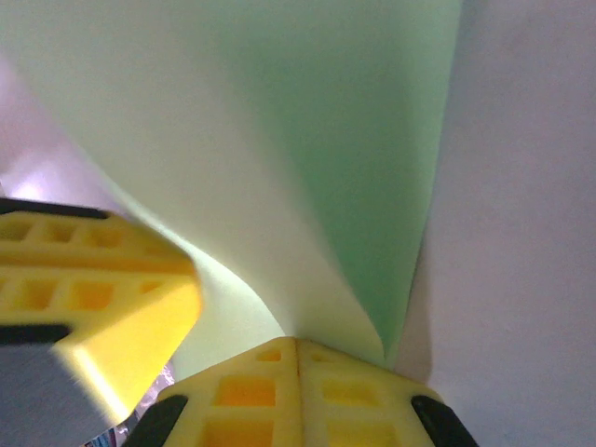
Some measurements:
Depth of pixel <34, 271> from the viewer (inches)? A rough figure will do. 4
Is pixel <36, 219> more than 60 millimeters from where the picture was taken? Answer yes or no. Yes
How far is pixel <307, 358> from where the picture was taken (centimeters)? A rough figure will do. 8
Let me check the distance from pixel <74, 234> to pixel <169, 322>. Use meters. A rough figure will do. 0.04
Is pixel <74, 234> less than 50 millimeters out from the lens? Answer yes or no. No
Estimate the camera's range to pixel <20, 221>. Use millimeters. 107
